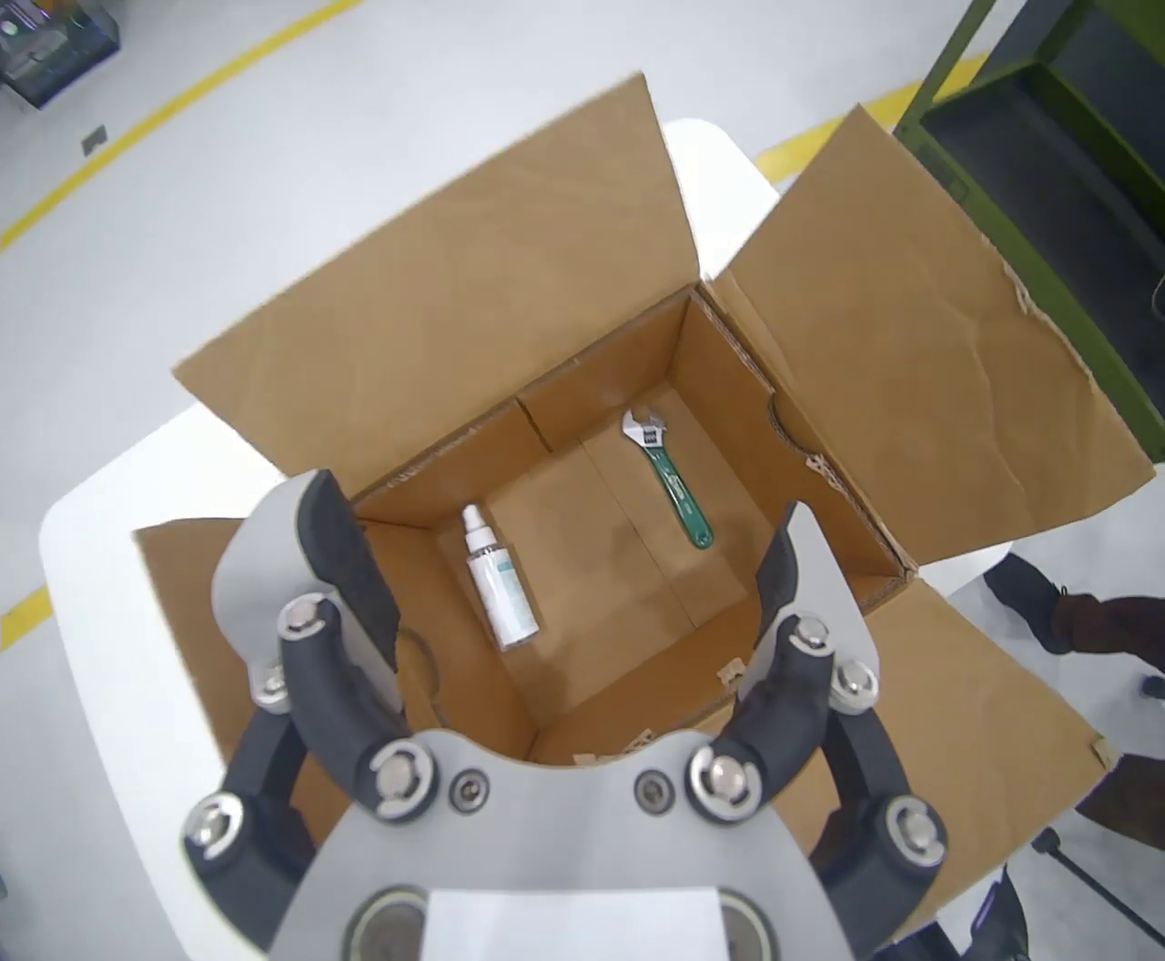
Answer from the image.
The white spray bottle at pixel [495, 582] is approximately 1.6 inches in width.
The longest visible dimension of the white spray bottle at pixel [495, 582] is 5.4 inches.
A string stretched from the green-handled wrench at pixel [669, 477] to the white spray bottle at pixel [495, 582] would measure 7.6 inches.
